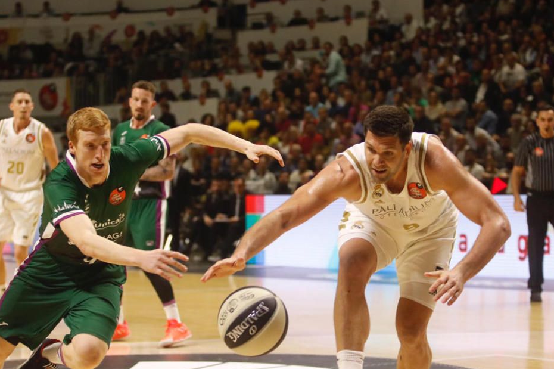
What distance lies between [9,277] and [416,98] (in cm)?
749

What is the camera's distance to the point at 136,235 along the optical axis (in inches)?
294

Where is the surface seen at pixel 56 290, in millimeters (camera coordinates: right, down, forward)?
(-1225, 590, 4752)

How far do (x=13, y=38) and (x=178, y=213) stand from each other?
42.7 feet

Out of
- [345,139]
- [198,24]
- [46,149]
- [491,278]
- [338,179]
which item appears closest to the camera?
[338,179]

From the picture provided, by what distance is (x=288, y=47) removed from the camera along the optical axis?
65.0 ft

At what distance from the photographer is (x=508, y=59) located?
593 inches

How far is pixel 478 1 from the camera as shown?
17.5 meters

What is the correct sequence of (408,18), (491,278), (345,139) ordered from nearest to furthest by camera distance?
(491,278) < (345,139) < (408,18)

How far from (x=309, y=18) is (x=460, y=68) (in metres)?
6.35

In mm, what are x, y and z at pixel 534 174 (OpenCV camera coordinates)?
(2958, -109, 9803)

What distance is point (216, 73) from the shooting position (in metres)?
21.1

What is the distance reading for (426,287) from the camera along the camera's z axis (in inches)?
187

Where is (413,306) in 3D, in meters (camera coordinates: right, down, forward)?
(0.75, 0.67, 4.69)

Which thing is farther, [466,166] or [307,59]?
[307,59]

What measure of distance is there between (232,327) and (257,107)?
47.3 feet

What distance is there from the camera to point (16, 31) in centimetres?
2404

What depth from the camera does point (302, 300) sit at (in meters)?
9.88

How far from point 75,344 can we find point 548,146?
6785 millimetres

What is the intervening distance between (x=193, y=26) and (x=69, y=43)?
346 cm

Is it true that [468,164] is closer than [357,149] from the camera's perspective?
No

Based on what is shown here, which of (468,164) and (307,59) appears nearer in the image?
(468,164)

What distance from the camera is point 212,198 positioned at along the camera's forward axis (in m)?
14.9
